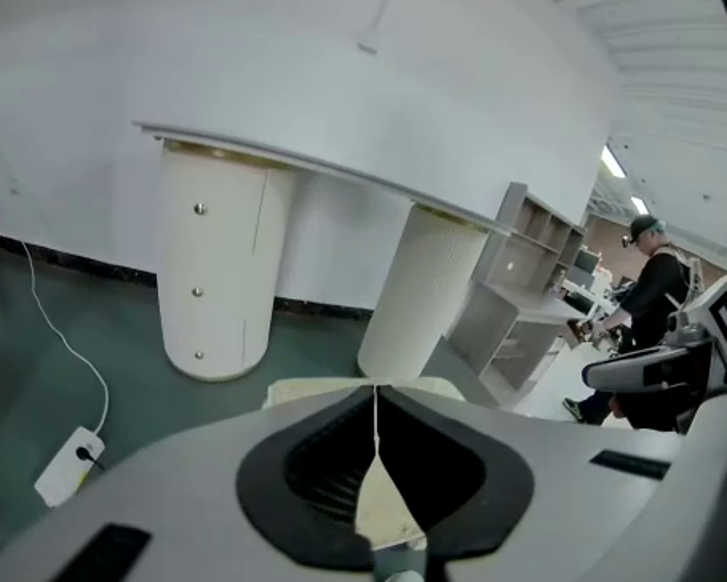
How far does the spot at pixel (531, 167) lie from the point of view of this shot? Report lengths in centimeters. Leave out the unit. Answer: 109.0
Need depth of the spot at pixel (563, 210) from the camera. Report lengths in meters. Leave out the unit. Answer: 1.306
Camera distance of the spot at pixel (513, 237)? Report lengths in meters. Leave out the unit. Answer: 1.269
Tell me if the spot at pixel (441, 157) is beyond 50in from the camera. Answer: No
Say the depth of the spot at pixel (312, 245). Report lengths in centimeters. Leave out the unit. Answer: 104.8
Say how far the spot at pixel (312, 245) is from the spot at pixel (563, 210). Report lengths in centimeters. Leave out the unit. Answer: 166.4
